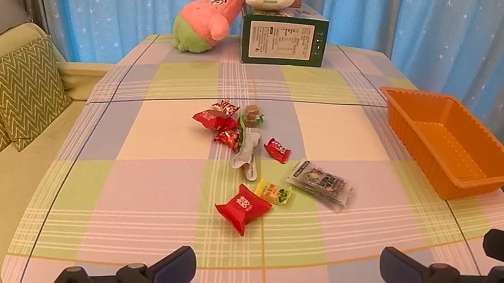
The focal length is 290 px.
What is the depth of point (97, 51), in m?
1.082
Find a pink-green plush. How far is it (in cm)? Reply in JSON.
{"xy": [205, 23], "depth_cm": 62.2}
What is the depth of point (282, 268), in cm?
30.7
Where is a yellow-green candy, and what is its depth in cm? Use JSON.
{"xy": [273, 191], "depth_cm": 36.9}
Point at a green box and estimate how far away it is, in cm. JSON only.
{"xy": [283, 39], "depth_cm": 63.6}
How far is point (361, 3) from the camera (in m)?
0.866
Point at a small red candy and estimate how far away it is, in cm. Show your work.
Location: (277, 150)
Endpoints: (266, 143), (287, 159)
Apparent span = √((287 − 266)² + (159 − 143)²) = 26 px
True span ≈ 4.0 cm
Distance = focal length × true span ÷ apparent span = 290 × 4.0 ÷ 26 = 44.6 cm
